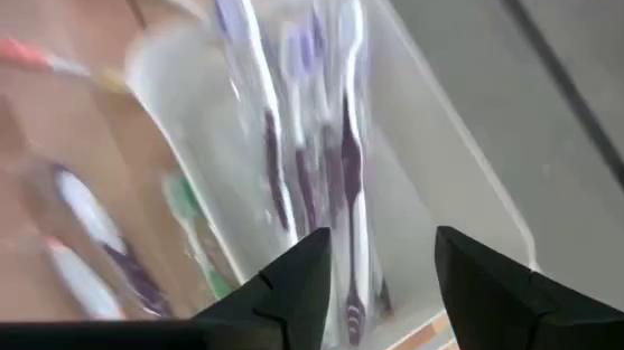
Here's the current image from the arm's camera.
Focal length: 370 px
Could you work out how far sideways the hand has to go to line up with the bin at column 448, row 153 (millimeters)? right 41 millimeters
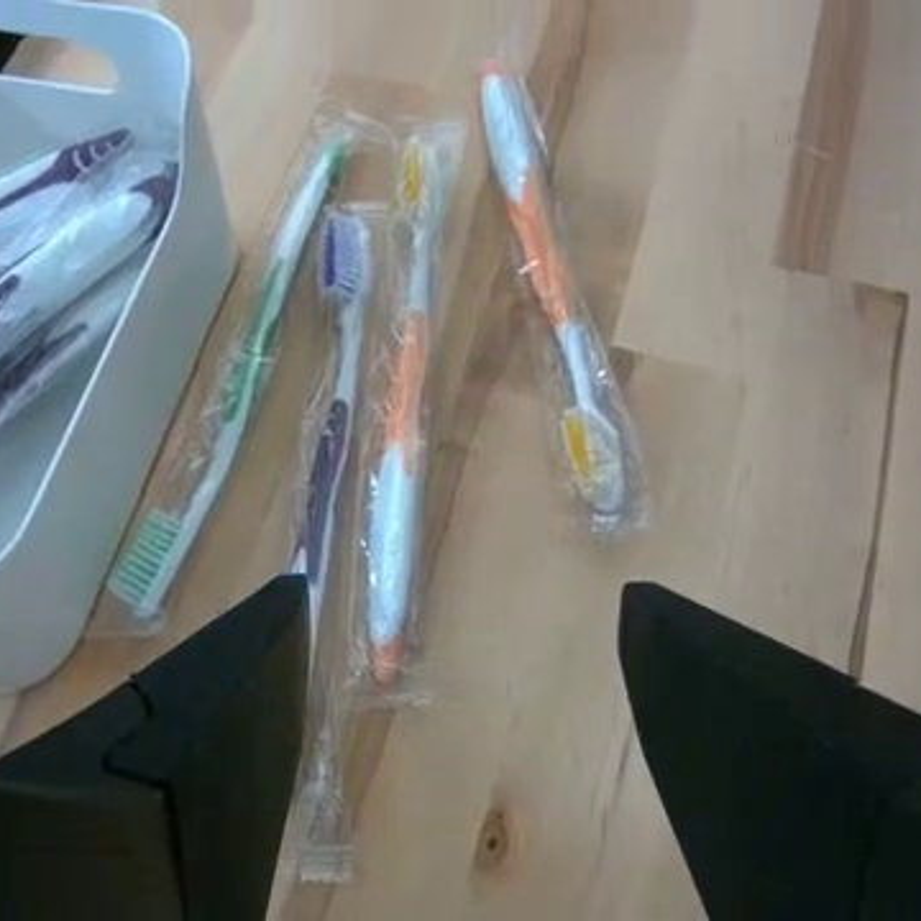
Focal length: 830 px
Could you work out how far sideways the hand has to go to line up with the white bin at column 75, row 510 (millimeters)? left 95 millimeters
